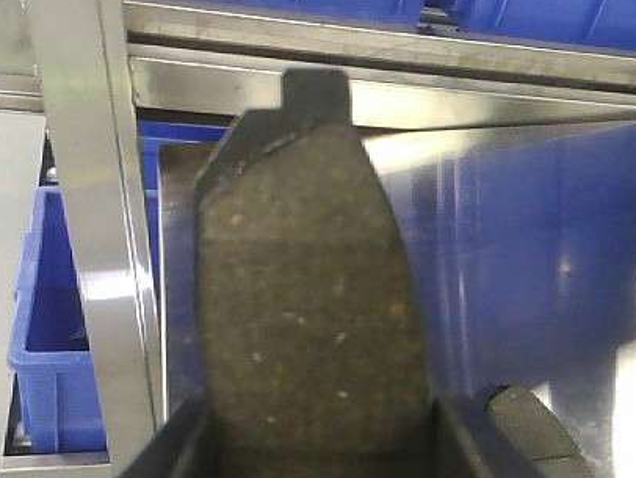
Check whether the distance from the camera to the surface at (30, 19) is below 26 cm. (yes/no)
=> No
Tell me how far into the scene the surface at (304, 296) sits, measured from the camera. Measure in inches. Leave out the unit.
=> 4.2
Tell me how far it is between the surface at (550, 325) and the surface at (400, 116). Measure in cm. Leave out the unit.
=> 26.1
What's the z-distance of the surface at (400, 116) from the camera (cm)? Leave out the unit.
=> 65.8
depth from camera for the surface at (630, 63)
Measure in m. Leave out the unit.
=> 0.730
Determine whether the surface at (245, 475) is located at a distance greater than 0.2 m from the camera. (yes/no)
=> No
